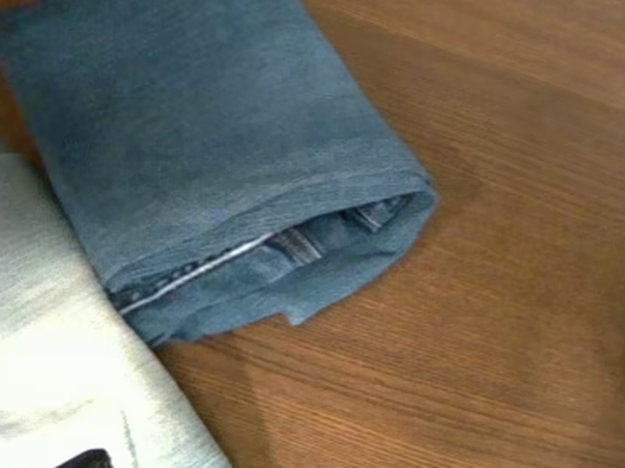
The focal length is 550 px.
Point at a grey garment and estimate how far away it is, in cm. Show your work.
Location: (239, 180)
Edge pixels: (67, 211), (346, 68)
Size in pixels = √((346 − 67)² + (211 − 68)²) = 314 px
Real size ≈ 18.1 cm
Distance from the camera = focal length × real size ÷ size in pixels = 550 × 18.1 ÷ 314 = 31.7 cm
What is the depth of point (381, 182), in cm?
31.0
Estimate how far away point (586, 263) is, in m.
0.37
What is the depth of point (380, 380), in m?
0.33
